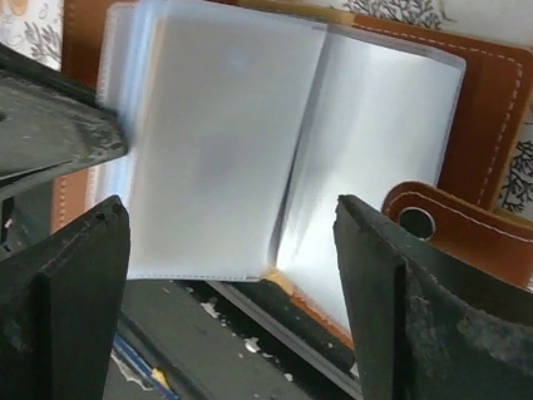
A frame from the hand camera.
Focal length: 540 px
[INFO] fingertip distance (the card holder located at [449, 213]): 56mm.
